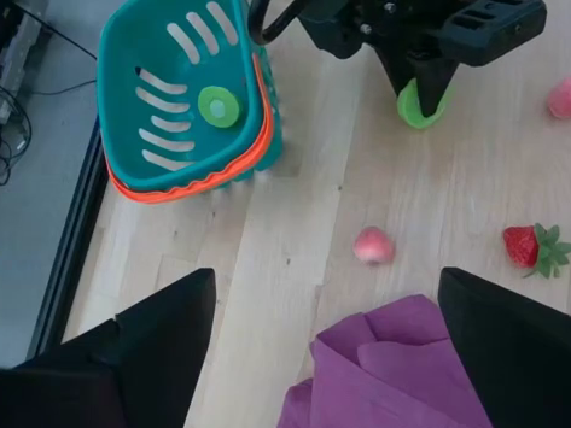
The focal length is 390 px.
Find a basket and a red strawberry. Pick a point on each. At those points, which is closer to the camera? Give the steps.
Basket: at (188, 103), depth: about 45.6 cm
Red strawberry: at (522, 242), depth: about 27.9 cm
Compare the depths: 27.9 < 45.6
Closer to the camera: red strawberry
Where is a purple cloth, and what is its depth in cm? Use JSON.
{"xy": [390, 386], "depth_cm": 25.3}
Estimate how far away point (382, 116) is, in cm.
36.8
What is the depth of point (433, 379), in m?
0.27
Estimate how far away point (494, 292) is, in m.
0.09
